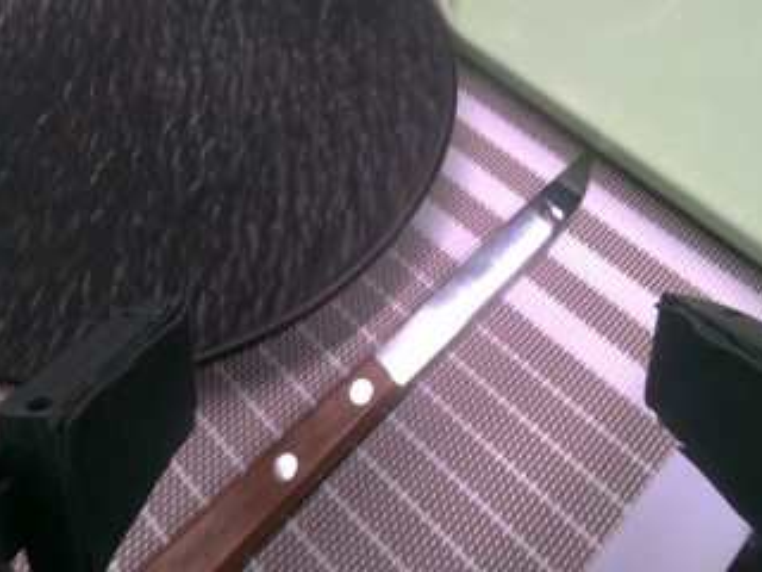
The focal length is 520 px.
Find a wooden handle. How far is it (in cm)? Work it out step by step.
Position in the image: (225, 532)
Endpoints: (257, 461), (299, 503)
Apparent size = sqrt((299 - 257)**2 + (503 - 461)**2) = 59 px
Physical size ~ 1.6 cm
Depth = focal length * physical size / apparent size = 520 * 1.6 / 59 = 14.1 cm
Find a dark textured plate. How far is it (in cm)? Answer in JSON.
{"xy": [127, 151], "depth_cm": 17.5}
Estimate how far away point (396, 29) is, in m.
0.183
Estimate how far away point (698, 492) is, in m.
0.137
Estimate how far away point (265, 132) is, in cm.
17.8
